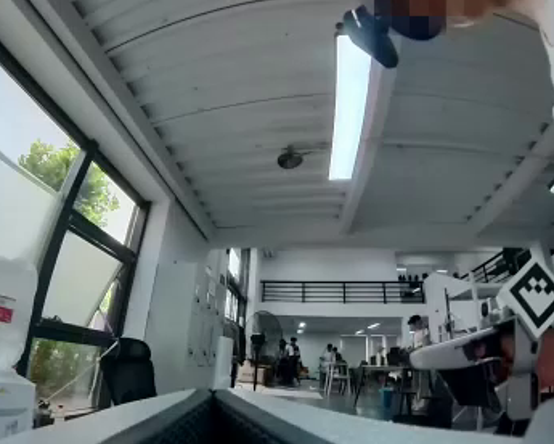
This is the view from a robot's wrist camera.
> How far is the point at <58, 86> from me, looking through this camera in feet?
Around 3.9 ft
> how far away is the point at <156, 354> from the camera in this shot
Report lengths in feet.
Around 5.5 ft
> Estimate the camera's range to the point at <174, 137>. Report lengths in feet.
Around 7.2 ft
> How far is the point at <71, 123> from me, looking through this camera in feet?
Around 4.8 ft
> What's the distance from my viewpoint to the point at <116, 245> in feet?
Around 6.2 ft
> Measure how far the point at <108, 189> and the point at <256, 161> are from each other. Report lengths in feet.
Around 4.9 ft
